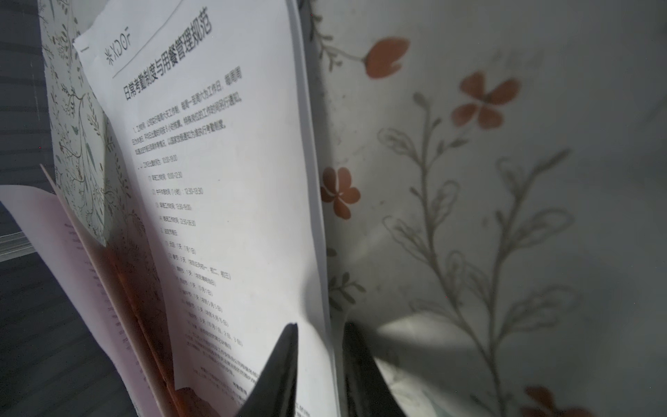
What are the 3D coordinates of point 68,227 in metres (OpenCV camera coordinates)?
(-0.176, 0.016, 0.163)

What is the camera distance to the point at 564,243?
0.051 metres

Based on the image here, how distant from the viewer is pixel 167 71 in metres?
0.120

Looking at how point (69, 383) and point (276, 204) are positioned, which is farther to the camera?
point (69, 383)

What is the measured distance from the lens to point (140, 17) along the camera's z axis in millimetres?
122

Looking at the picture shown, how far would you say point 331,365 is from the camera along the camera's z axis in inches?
4.10

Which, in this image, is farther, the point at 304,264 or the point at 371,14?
the point at 304,264

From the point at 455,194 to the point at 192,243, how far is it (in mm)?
152

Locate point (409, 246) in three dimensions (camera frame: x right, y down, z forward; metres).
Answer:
(0.027, 0.012, 0.071)

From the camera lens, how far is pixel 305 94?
7.8cm

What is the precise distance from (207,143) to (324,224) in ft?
0.231

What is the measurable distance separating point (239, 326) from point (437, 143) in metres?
0.145

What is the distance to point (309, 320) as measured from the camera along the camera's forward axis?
10.6 cm

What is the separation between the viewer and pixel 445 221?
0.064 m

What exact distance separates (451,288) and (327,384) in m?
0.078

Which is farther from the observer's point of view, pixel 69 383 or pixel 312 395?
pixel 69 383

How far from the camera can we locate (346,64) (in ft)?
0.225

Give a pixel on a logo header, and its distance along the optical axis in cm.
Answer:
[118, 47], 14.6 cm
